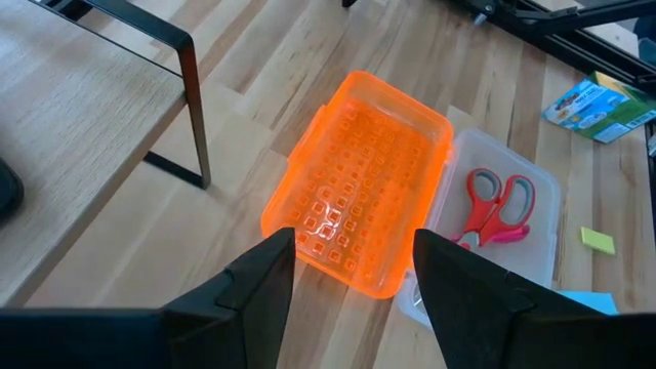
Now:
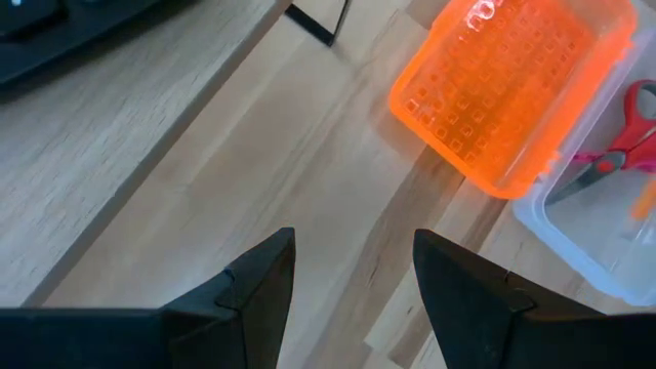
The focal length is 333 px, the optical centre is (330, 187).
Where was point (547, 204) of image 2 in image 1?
hidden
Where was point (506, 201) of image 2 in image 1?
[391, 299]
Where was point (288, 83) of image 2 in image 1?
[166, 230]
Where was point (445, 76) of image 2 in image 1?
[314, 196]
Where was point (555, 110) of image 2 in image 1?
[413, 206]
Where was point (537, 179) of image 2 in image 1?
[407, 275]
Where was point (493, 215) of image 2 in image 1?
[383, 313]
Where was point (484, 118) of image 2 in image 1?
[356, 225]
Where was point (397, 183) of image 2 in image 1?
hidden
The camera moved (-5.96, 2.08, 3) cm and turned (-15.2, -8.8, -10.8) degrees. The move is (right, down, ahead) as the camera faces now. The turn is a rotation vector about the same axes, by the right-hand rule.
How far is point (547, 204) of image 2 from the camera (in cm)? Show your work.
Match in image 1: hidden, so can't triangulate
Estimated depth ≈ 29.2 cm
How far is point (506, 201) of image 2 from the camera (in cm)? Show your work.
Match in image 1: (391, 299)
Lens distortion: small
Without the rotation = (391, 299) rotated by (15.2, 8.8, 10.8) degrees = (427, 223)
Disparity in x = 427 - 506 = -79 px
Pixels from centre = 427 - 330 = 97 px
Depth = (focal length * move right - pixels from centre * move ahead) / disparity = (333 * (-5.96) - 97 * 3) / (-79) = (-1984.68 - 291) / (-79) = -2275.68 / (-79) = 28.8 cm
